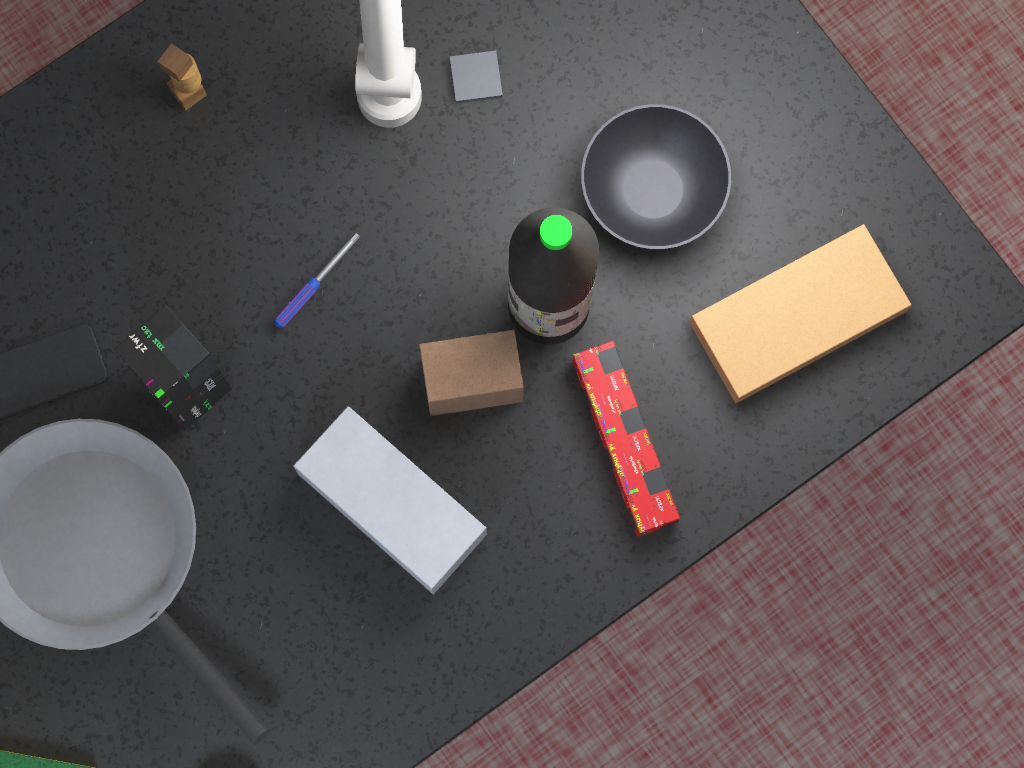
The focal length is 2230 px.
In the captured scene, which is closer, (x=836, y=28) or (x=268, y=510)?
(x=268, y=510)

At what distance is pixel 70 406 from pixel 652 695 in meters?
1.003

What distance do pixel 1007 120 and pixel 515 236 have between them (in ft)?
4.099

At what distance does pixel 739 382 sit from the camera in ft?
7.676

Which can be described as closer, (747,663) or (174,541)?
(174,541)

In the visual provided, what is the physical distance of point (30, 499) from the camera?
7.686 feet

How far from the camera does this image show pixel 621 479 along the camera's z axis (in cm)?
231.9

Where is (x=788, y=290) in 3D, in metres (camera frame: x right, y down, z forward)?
(0.293, -0.099, 2.359)

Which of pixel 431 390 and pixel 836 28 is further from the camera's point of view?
pixel 836 28

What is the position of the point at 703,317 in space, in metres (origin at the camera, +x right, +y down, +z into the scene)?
(0.202, -0.070, 2.353)

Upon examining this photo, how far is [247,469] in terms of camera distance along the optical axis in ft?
7.724

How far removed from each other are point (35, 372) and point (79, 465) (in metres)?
0.111

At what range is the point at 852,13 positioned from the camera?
319.2 cm

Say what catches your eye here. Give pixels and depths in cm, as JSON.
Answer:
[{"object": "pan", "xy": [100, 546], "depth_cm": 233.4}, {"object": "screwdriver", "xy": [309, 288], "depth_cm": 237.7}]

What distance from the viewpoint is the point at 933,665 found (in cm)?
301.8

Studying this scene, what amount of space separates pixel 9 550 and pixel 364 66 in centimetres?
62.8

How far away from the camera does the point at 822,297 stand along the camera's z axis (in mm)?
2358

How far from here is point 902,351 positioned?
7.817 ft
